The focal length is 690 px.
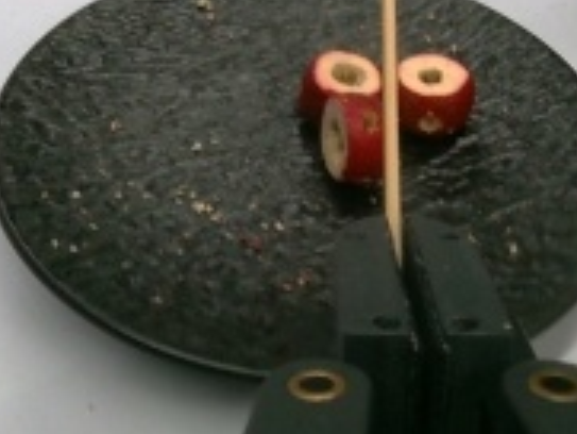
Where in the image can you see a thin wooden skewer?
[387, 30]

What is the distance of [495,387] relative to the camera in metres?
0.071

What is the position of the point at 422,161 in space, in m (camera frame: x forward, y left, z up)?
(0.244, -0.048, 0.020)

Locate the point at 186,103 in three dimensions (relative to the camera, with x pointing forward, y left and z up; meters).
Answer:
(0.254, 0.036, 0.041)

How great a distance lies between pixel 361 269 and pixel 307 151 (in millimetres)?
153

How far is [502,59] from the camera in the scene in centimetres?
27.3

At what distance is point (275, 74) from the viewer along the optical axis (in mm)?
270

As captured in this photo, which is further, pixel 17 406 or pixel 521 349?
pixel 17 406

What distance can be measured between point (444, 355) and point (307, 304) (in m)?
0.119

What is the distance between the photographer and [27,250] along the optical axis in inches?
7.39

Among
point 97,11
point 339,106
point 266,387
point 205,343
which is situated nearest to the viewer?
point 266,387

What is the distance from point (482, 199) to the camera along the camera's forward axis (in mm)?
229

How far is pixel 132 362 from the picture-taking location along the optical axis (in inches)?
7.62

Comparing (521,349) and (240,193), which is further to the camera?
(240,193)

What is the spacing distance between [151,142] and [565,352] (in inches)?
5.90

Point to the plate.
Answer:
(129,173)

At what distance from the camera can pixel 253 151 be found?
0.792ft

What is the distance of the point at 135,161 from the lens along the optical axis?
23.0cm

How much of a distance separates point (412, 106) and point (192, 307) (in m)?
0.108
